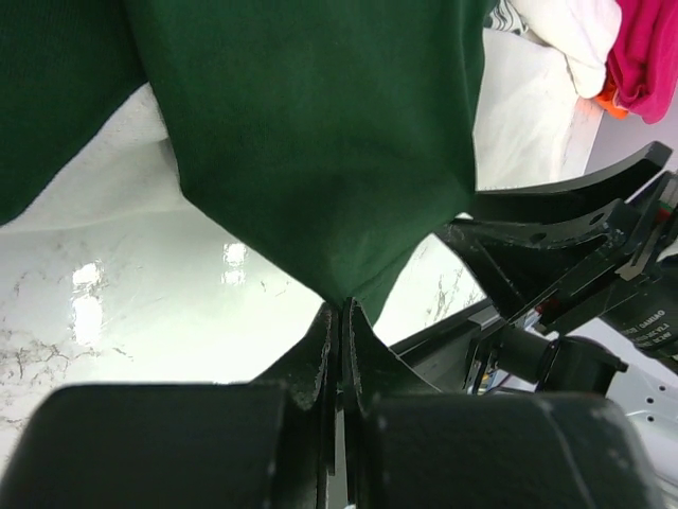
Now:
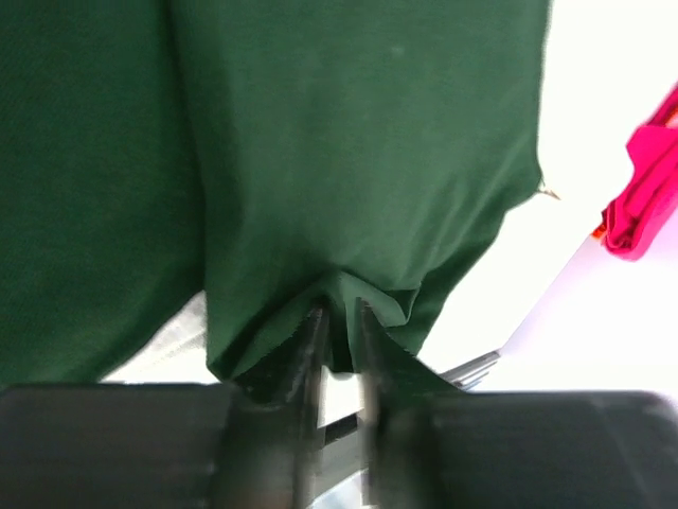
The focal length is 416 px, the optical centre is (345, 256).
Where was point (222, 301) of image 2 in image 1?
[172, 87]
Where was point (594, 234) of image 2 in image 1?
[605, 99]
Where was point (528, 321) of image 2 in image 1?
hidden
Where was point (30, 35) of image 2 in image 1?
out of view
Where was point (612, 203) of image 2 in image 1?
[611, 52]
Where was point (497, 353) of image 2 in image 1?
hidden
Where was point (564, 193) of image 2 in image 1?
[549, 34]
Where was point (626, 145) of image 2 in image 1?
out of view
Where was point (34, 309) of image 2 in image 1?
out of view
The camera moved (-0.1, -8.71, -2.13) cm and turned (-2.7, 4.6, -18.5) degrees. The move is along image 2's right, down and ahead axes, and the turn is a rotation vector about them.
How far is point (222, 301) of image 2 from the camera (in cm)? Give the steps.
In image 1: (172, 87)
Lens distortion: small
With the camera's turn undone = (172, 87) rotated by (2.7, -4.6, 18.5) degrees = (198, 3)
Disparity in y = 3 - 301 = -298 px
Pixels from centre = 3 - 256 = -253 px
Depth = (focal length · move down - pixels from centre · move ahead) / disparity = (416 · (-8.71) - (-253) · (-2.13)) / (-298) = (-3623.36 - 538.89) / (-298) = -4162.25 / (-298) = 14.0 cm
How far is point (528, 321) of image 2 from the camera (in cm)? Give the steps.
In image 1: hidden, so can't triangulate
Estimated depth ≈ 82.4 cm
